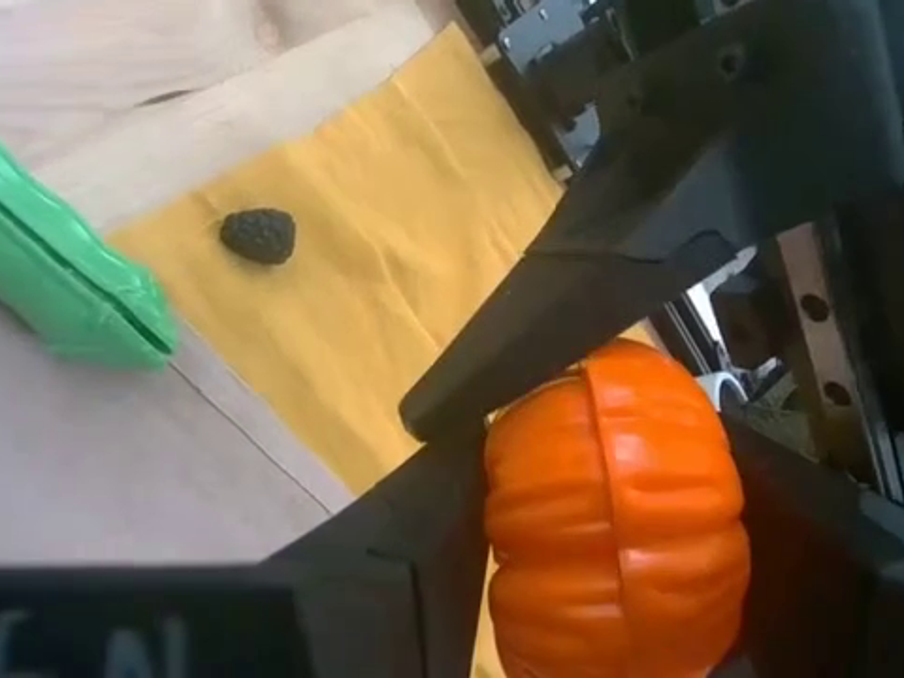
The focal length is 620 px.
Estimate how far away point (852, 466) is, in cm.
13.6
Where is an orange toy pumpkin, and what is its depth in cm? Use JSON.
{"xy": [614, 492], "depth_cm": 7.3}
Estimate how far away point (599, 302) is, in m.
0.09
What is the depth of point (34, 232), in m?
0.16
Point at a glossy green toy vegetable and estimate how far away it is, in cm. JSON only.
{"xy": [4, 228], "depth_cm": 15.9}
